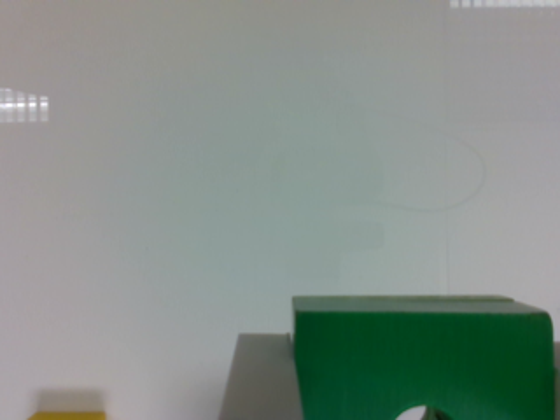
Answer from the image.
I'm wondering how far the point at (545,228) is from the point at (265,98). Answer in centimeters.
About 21.3 centimeters
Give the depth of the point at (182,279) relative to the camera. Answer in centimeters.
About 37.5 centimeters
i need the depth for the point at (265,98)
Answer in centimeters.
About 37.2 centimeters
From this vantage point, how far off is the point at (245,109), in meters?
About 0.372 meters
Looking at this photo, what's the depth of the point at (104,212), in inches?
About 14.7 inches
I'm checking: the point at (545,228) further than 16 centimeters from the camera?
Yes
